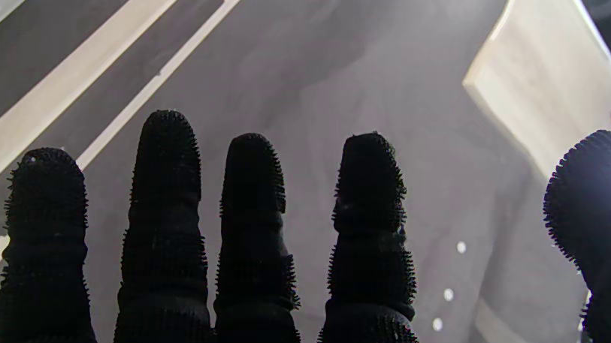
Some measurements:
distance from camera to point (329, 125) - 0.667m
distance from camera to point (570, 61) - 1.088m
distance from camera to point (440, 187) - 0.797m
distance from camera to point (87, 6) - 0.460m
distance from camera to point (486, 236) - 0.861m
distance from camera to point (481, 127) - 0.877m
